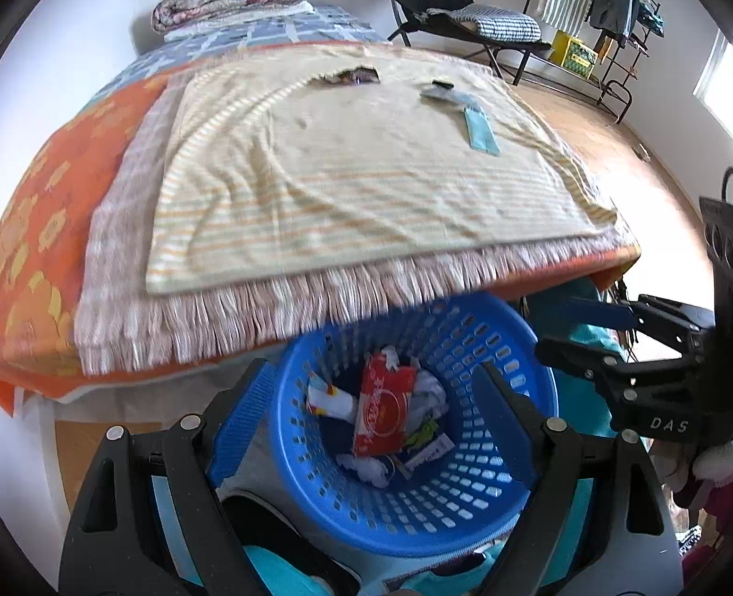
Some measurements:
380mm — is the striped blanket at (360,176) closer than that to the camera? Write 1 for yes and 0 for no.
1

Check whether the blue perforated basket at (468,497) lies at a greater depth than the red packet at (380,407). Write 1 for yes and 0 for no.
0

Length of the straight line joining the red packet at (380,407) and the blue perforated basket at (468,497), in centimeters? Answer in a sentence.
Between the red packet at (380,407) and the blue perforated basket at (468,497), the distance is 17.3cm.

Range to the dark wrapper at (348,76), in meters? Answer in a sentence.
The dark wrapper at (348,76) has a depth from the camera of 0.294m.

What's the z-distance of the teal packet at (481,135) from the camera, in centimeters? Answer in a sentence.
The camera sees the teal packet at (481,135) at a depth of 28.6cm.

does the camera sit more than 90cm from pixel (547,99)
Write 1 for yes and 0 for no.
1

